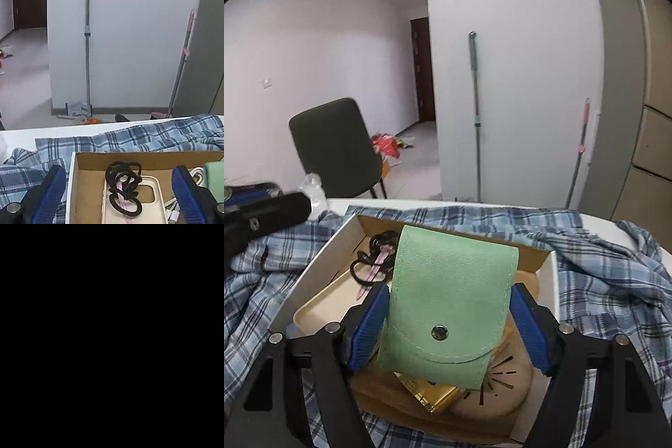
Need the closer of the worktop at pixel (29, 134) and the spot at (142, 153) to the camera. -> The spot at (142, 153).
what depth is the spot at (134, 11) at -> ~1100 mm.
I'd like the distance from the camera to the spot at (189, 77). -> ~1294 mm.
